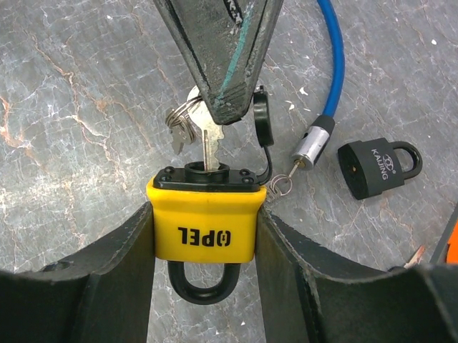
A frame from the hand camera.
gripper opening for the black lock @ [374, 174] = 2.0 in
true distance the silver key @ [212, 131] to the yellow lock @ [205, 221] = 1.4 in
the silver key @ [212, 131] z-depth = 5.0 in
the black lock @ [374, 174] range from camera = 11.6 in
